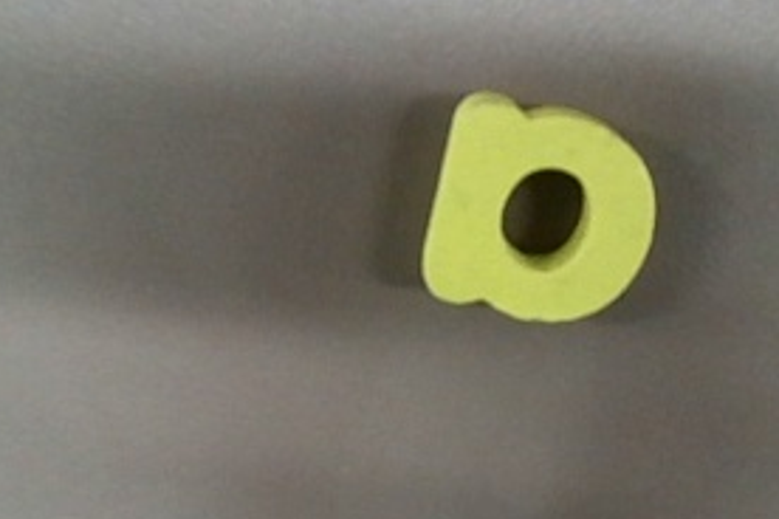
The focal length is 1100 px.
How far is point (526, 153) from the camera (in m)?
0.122
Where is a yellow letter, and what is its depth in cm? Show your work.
Position in the image: (498, 142)
Edges: (439, 189), (651, 238)
Apparent size = sqrt((651 - 439)^2 + (238 - 189)^2) = 218 px
Physical size ≈ 2.5 cm
Distance = focal length * physical size / apparent size = 1100 * 2.5 / 218 = 12.6 cm
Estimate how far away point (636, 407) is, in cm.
14.1
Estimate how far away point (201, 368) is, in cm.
13.8
